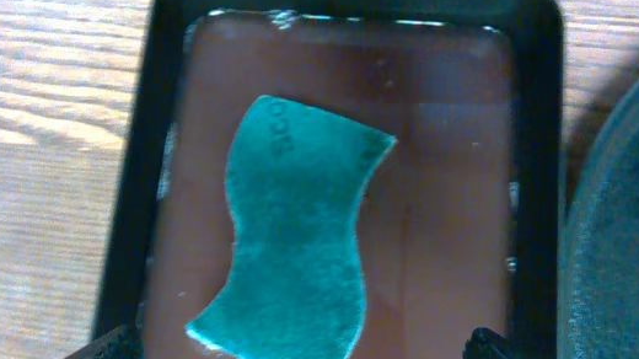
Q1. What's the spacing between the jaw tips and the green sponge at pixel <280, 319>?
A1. 7.6 centimeters

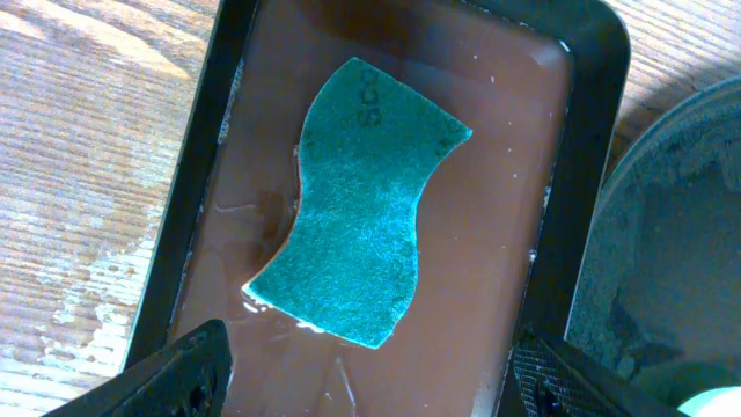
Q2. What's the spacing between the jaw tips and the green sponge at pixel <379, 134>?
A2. 9.8 centimeters

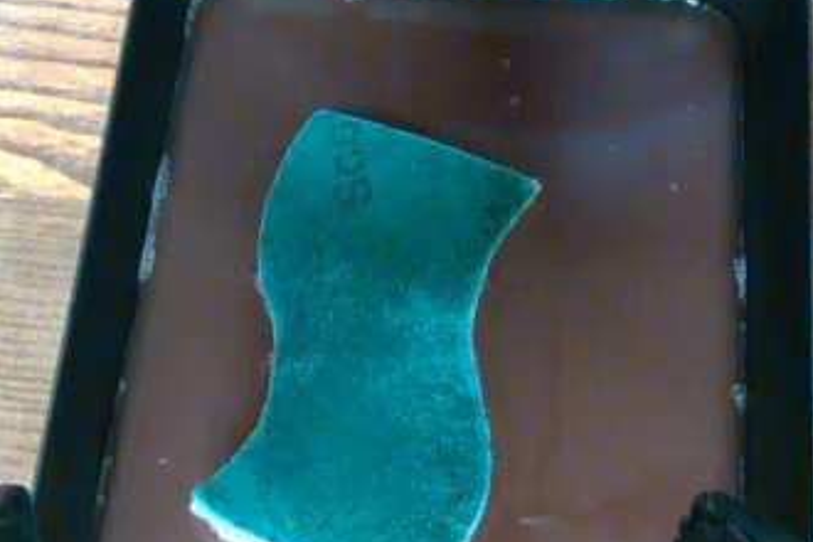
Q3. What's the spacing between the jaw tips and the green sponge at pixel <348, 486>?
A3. 10.8 centimeters

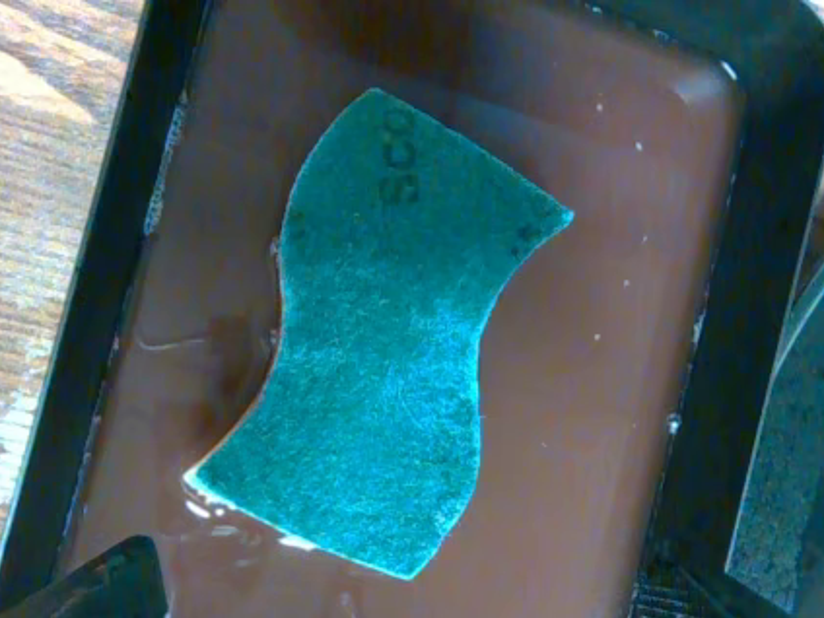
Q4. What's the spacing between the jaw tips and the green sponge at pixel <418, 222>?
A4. 9.8 centimeters

